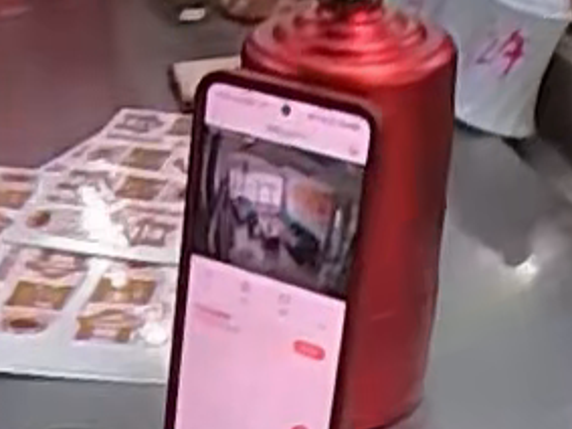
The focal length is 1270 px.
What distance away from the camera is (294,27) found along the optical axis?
1.699 feet

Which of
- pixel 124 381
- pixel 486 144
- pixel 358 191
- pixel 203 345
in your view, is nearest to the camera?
pixel 358 191

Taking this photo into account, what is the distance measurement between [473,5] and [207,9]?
30.6cm

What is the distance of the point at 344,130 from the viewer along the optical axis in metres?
0.46

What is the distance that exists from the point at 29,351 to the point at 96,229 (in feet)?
0.45

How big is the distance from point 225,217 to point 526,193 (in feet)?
1.61

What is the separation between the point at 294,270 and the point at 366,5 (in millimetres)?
108

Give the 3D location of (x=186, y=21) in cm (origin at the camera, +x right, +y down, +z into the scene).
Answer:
(-8.4, -16.2, 108.0)

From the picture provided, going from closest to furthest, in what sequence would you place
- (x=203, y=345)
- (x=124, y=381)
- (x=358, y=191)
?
1. (x=358, y=191)
2. (x=203, y=345)
3. (x=124, y=381)

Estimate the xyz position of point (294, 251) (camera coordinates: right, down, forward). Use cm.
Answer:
(0.3, 1.4, 48.5)

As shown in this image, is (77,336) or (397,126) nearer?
(397,126)

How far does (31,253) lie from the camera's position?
2.290 feet

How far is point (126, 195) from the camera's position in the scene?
2.546 ft

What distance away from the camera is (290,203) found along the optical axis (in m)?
0.48

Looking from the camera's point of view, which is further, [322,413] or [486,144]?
[486,144]

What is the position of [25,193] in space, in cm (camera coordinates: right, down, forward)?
(-15.7, -1.3, 76.5)

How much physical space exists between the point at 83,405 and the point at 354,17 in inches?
8.99

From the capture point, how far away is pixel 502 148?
90.1 cm

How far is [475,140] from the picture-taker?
35.03 inches

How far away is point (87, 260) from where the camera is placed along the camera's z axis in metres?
0.70

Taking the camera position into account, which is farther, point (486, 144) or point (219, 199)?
point (486, 144)

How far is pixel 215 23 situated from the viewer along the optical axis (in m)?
1.10

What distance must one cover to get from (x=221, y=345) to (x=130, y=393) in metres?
0.11
